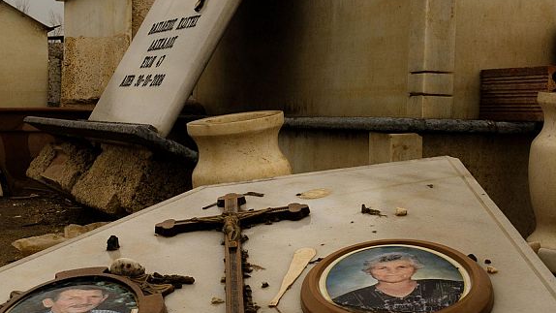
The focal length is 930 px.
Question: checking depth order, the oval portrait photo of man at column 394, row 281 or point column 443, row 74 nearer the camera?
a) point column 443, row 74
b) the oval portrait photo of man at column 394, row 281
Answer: b

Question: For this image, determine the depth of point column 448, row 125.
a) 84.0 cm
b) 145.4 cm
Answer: b

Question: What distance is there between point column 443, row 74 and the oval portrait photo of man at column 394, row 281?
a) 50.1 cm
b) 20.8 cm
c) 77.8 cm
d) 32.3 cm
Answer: c

